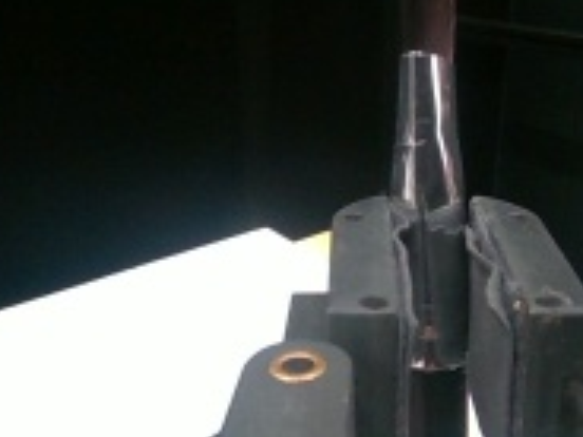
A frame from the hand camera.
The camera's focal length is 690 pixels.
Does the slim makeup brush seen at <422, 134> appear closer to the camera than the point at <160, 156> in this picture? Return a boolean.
True
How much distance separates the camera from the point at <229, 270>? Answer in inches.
Roughly 21.8 in from the viewpoint.
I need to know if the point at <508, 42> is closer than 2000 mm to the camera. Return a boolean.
True
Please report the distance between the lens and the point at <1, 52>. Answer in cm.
Close to 104.3 cm.
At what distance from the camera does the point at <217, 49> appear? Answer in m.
Maybe 1.253 m.
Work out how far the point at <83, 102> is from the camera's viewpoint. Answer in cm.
It's roughly 113.9 cm from the lens.
